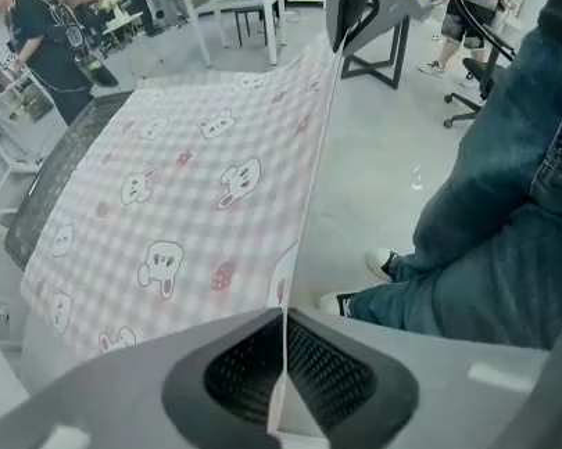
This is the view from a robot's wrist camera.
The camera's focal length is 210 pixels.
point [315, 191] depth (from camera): 1.100 m
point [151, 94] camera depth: 0.488 m
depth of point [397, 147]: 1.162 m
